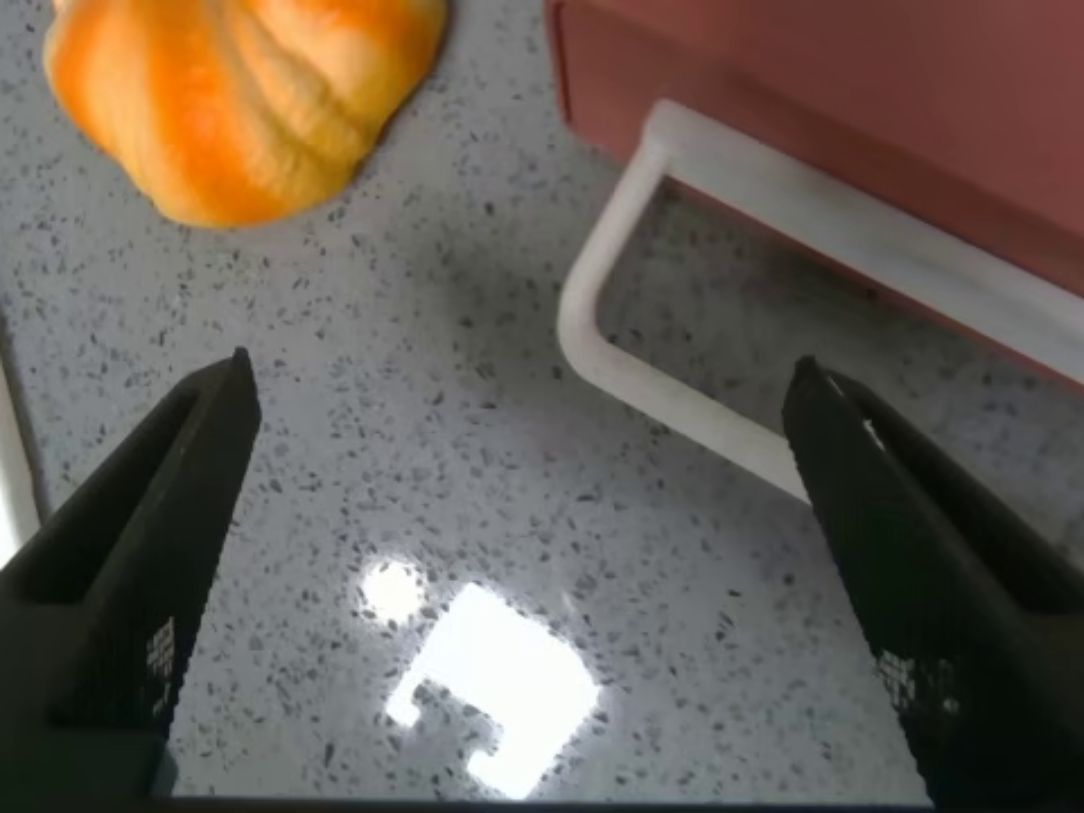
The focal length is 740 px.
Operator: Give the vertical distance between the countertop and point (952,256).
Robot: about 5.8 centimetres
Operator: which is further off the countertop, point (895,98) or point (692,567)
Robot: point (895,98)
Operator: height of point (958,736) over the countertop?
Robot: about 11.4 centimetres
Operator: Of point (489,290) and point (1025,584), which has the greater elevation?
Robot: point (1025,584)
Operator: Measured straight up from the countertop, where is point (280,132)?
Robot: about 3.7 centimetres
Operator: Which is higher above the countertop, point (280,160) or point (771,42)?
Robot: point (771,42)
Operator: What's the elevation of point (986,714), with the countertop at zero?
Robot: about 11.9 centimetres
